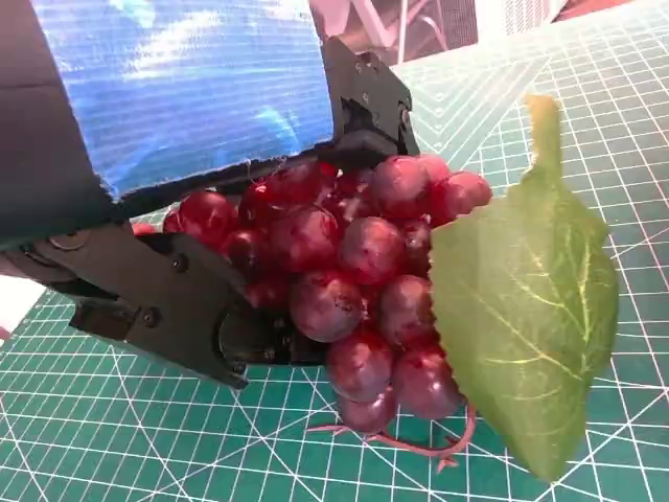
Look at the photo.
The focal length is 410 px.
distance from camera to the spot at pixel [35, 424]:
164 mm
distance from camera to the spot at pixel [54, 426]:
159 mm
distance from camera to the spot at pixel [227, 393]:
143 mm
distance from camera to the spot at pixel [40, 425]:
162 mm
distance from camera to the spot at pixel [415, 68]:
290 mm
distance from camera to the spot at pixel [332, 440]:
118 mm
